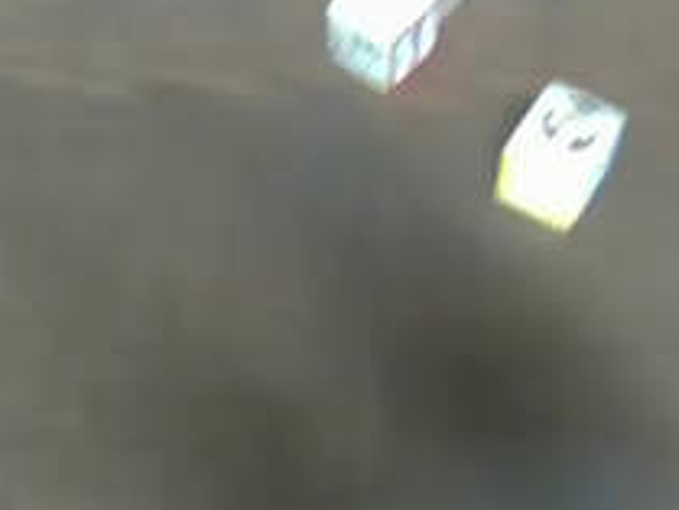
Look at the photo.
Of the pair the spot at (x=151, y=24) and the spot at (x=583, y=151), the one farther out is the spot at (x=151, y=24).
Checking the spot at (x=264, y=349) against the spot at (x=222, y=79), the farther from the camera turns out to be the spot at (x=222, y=79).
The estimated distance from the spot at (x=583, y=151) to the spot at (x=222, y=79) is 5.7 inches.
